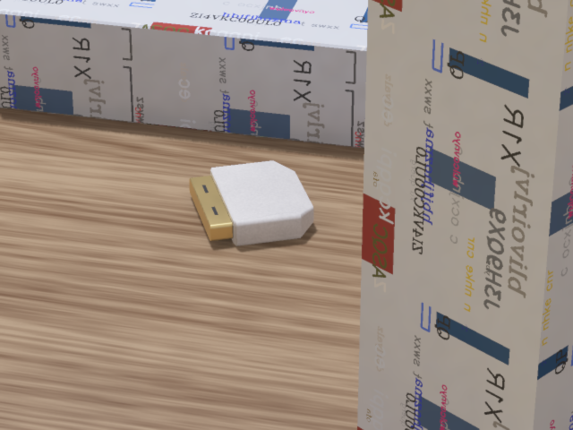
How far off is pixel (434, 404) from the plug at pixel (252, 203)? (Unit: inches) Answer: 6.2
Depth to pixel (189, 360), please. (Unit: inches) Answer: 22.1
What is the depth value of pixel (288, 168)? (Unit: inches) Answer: 25.5
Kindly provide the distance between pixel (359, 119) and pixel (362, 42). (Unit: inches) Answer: 1.1
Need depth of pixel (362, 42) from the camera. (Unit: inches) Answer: 26.0
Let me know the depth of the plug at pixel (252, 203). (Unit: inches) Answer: 24.5
